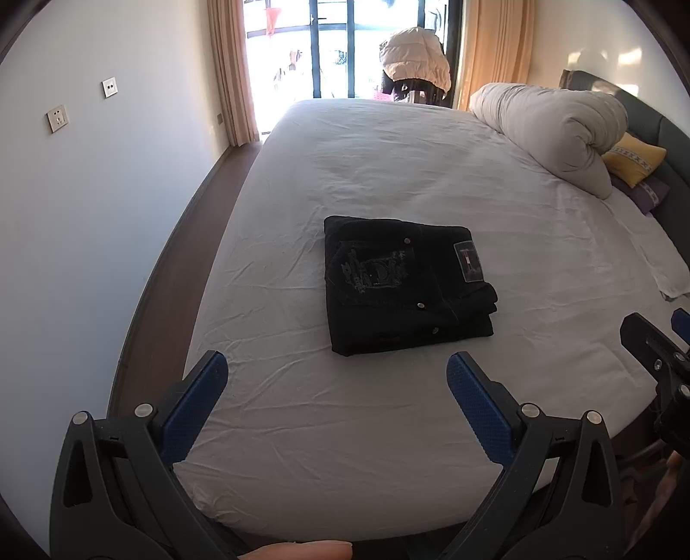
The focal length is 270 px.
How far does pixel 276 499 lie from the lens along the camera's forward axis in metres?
0.24

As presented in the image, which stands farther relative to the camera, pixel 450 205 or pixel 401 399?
pixel 450 205

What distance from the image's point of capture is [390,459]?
0.27 meters

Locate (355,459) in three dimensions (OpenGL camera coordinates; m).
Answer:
(0.020, -0.220, -0.273)

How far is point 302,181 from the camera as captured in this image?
0.62 meters

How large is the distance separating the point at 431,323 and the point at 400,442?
0.548 ft

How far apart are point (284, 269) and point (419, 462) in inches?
14.50

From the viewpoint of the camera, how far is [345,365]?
0.35m

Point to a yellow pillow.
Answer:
[634, 157]

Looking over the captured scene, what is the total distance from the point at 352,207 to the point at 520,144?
1010 mm

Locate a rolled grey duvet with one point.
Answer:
[556, 129]

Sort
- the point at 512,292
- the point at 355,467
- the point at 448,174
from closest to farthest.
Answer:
the point at 355,467, the point at 512,292, the point at 448,174

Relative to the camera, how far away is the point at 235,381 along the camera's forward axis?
0.33 meters

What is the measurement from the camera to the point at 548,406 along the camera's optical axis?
287 millimetres

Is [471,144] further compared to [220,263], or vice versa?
[471,144]

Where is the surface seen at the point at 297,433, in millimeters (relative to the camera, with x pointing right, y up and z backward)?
(-53, -193, -293)

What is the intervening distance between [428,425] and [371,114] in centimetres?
114.3

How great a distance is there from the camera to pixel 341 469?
0.27 metres

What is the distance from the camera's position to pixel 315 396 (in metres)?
0.32

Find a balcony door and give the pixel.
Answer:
(340, 48)

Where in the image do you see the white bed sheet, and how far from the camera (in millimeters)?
(387, 172), 640 millimeters
